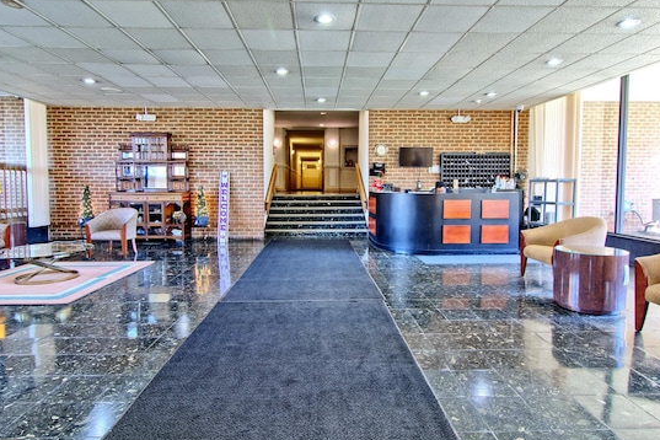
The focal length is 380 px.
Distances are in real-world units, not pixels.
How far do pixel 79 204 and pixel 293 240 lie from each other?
4.83 meters

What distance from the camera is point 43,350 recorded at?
9.21ft

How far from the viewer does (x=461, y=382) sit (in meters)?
2.39

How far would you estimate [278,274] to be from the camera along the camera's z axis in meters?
5.23

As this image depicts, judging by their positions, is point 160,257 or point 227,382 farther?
point 160,257

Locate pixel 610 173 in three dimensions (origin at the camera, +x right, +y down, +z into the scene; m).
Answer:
(5.62, -0.94, 7.58)

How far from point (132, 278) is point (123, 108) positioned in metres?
5.00

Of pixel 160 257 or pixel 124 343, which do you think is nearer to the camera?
pixel 124 343

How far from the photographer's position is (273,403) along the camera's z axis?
2144 millimetres

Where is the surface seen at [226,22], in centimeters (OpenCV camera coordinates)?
(-107, -204, 382)

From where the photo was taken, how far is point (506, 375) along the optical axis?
8.17 ft

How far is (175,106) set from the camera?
8118 mm

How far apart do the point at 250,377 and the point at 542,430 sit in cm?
164

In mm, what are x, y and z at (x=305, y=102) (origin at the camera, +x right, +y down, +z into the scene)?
(-518, -2465, 7828)

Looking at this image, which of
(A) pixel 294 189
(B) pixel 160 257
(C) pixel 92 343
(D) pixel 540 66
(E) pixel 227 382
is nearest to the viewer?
(E) pixel 227 382

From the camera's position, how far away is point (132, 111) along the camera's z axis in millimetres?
8260

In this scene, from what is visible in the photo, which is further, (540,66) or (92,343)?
(540,66)

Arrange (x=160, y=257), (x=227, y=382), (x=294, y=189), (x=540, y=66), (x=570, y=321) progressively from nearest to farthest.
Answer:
1. (x=227, y=382)
2. (x=570, y=321)
3. (x=540, y=66)
4. (x=160, y=257)
5. (x=294, y=189)

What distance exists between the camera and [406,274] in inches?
207

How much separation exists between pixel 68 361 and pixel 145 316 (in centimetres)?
92

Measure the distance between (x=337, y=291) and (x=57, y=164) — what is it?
753cm

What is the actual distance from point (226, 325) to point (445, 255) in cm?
446

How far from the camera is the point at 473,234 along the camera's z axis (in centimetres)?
680
